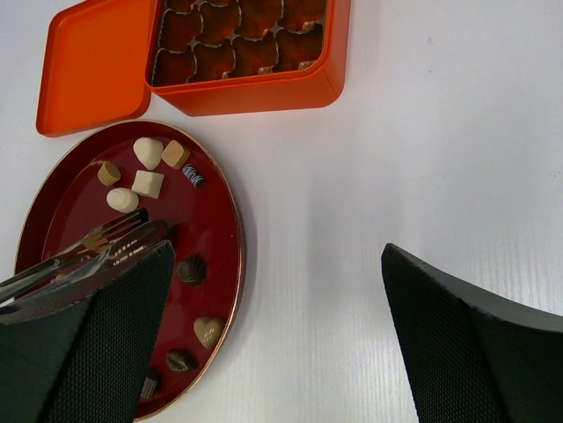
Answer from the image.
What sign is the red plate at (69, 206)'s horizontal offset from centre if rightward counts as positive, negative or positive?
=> negative
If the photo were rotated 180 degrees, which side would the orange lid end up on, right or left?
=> right
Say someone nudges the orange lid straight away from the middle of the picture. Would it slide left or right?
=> left
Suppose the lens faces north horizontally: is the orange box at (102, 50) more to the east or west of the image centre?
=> west
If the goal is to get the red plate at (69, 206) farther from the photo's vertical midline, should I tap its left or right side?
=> right
